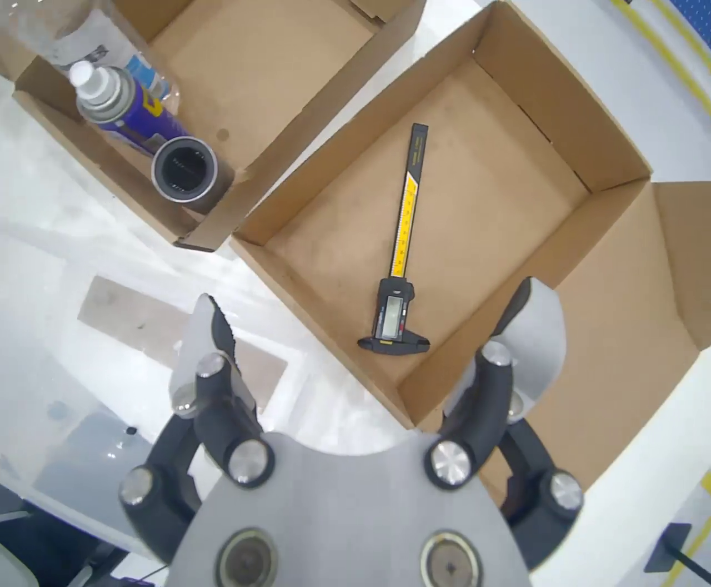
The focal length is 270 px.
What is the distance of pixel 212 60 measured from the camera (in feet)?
0.85

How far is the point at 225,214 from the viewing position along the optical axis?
0.23 metres

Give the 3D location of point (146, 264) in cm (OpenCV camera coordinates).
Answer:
(-20.9, -1.9, 26.1)

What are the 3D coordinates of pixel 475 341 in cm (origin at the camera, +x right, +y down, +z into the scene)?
(11.1, 5.3, 24.0)

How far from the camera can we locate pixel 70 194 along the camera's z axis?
25.4 cm

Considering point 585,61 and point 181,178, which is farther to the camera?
point 585,61

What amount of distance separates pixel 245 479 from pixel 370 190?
0.26 metres

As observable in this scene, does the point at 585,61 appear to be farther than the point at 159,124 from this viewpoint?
Yes

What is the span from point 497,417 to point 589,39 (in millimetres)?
473

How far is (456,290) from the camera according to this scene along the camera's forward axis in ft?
0.91

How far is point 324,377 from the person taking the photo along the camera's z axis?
27.4cm

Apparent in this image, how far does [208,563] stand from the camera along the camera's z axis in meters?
0.04

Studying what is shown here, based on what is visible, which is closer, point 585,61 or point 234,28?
point 234,28

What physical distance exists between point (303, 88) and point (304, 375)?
29.3cm

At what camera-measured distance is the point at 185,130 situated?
0.24 m

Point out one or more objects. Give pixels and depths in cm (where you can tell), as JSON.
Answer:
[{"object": "yellow-and-black digital caliper", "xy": [404, 222], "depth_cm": 26.7}, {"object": "blue spray can", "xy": [120, 105], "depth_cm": 16.6}, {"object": "clear plastic tray", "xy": [54, 312]}]

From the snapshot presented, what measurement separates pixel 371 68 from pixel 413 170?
106 millimetres

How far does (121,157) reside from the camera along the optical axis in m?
0.25
